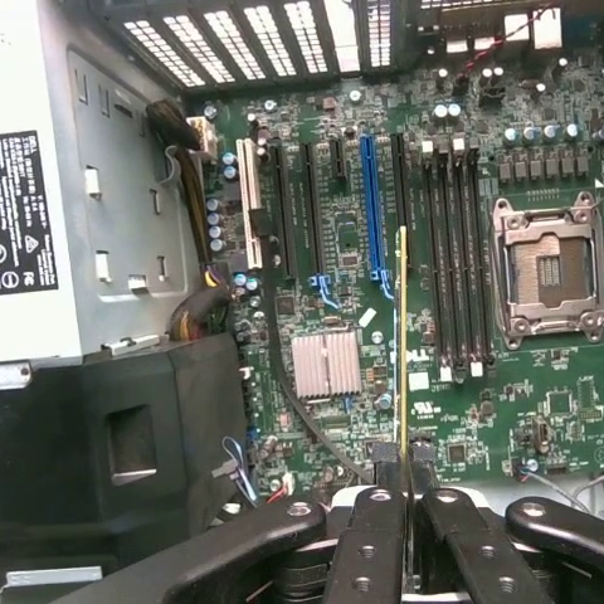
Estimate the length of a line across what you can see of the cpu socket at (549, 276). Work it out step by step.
Actual size ≈ 8.3 cm
Edges: (544, 210), (554, 333)
Apparent size = √((554 − 544)² + (333 − 210)²) = 123 px
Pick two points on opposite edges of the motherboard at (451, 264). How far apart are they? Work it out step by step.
Actual size ≈ 28.8 cm
Edges: (429, 64), (476, 480)
Apparent size = √((476 − 429)² + (480 − 64)²) = 419 px
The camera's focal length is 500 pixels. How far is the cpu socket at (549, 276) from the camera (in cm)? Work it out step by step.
Depth = focal length × actual size ÷ apparent size = 500 × 8.3 ÷ 123 = 33.7 cm
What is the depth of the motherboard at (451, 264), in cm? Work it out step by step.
Depth = focal length × actual size ÷ apparent size = 500 × 28.8 ÷ 419 = 34.4 cm
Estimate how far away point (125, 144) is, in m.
0.256
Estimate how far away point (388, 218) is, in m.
0.339
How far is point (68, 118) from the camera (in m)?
0.210
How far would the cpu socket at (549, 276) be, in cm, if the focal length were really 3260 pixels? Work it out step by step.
Depth = focal length × actual size ÷ apparent size = 3260 × 8.3 ÷ 123 = 220.0 cm
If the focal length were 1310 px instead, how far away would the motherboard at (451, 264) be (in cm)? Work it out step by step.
Depth = focal length × actual size ÷ apparent size = 1310 × 28.8 ÷ 419 = 90.0 cm
